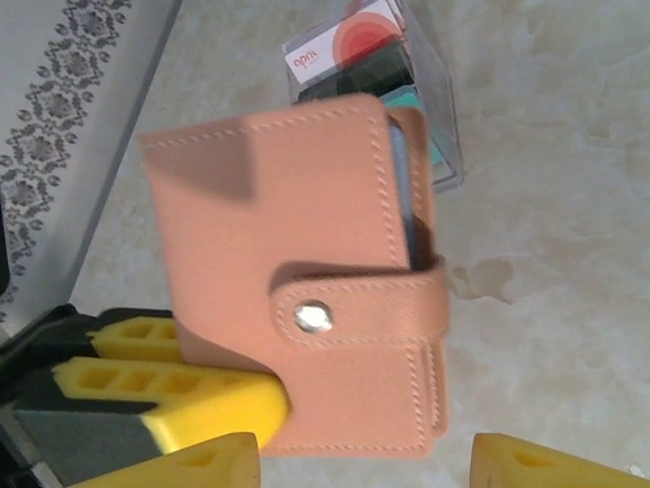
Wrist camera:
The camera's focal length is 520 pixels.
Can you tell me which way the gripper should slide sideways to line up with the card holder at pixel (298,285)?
left
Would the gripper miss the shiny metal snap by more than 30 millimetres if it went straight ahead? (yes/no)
no
